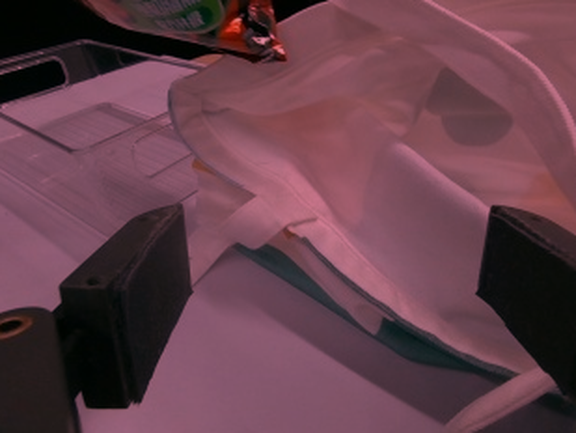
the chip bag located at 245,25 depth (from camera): 0.21 m
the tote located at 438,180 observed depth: 0.18 m
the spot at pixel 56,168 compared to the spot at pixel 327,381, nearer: the spot at pixel 327,381
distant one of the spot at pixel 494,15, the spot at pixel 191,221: the spot at pixel 191,221
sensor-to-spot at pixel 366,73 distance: 0.24 m
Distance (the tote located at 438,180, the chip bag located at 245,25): 0.13 m
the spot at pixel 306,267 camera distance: 0.23 m
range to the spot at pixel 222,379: 0.21 m
